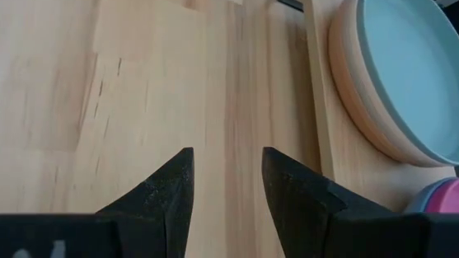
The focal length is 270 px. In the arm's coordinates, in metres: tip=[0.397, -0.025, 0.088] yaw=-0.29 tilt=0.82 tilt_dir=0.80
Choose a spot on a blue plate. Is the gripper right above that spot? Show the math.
Blue plate: at (417, 60)
Going straight down, the gripper lands at: (161, 178)
Gap right in the image ≈ 0.248 m
Gap up in the image ≈ 0.126 m
Image right, in the arm's axes = (cos(yaw), sin(yaw)) = (cos(-0.29), sin(-0.29)) = (0.958, -0.286)
Image up, in the arm's axes = (-sin(yaw), cos(yaw)) = (0.286, 0.958)
Move = gap right × image right + gap up × image up = 0.248 × (0.958, -0.286) + 0.126 × (0.286, 0.958) = (0.274, 0.050) m
Target = tip + move = (0.397, -0.025) + (0.274, 0.050) = (0.671, 0.025) m
Distance to move = √(0.274² + 0.050²) = 0.279 m
Lined up (within 0.02 m)? 0.279 ≥ 0.02, so no
